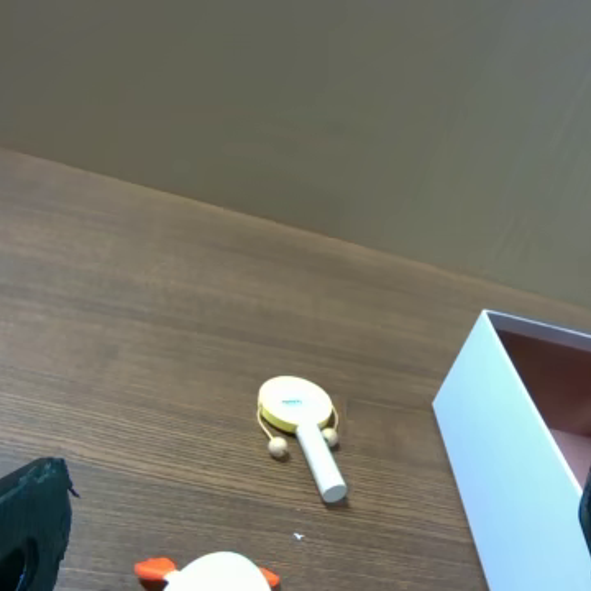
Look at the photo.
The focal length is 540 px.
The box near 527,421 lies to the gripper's right.
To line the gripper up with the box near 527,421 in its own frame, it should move 10.8 centimetres right and 11.7 centimetres down.
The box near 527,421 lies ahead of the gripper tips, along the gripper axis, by 16.1 centimetres.
